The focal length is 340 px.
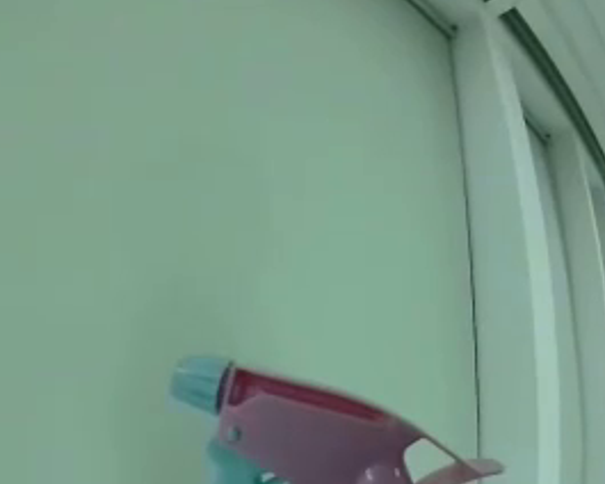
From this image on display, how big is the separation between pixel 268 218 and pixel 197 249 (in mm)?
148

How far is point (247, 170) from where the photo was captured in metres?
0.65

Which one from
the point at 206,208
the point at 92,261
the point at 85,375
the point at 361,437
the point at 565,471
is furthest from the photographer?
the point at 565,471

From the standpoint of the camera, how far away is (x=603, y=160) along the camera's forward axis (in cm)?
222.5

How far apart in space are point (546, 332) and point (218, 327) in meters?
0.95

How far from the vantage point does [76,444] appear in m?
0.35

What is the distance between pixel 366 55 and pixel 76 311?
0.99 meters

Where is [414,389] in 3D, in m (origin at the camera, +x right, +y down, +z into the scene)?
(0.252, 0.331, 0.705)

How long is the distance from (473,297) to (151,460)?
3.149ft

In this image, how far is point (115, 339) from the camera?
0.43m

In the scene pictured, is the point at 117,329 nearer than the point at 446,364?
Yes

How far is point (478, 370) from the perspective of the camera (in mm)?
895

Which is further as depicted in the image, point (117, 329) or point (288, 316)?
point (288, 316)

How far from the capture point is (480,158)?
3.819 feet

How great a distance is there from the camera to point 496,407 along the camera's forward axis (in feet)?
2.69

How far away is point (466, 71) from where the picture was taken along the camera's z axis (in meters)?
1.35

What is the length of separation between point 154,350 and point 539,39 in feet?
7.02

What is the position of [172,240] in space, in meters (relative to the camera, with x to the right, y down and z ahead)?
(-0.194, -0.007, 0.524)

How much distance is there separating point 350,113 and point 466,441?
93.5 centimetres

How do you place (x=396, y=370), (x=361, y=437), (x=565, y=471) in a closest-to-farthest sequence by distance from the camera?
(x=361, y=437), (x=396, y=370), (x=565, y=471)

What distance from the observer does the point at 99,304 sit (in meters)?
0.44

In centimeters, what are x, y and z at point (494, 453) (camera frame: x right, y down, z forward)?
(55.3, 59.7, 76.9)

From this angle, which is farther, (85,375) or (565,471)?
(565,471)
